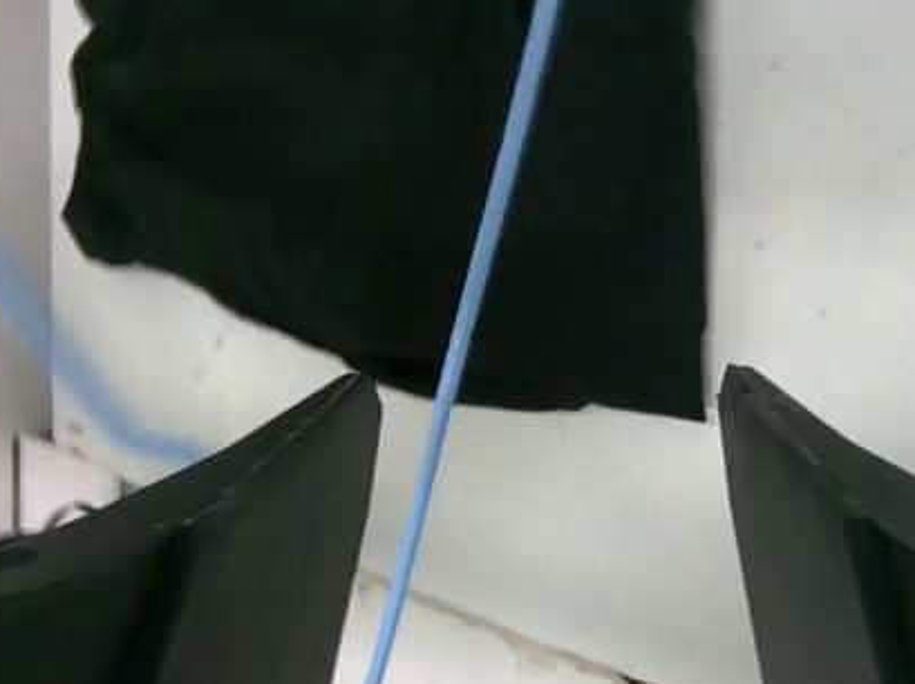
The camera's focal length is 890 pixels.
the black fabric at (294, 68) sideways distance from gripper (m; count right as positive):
-0.126
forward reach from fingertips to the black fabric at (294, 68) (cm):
25.5
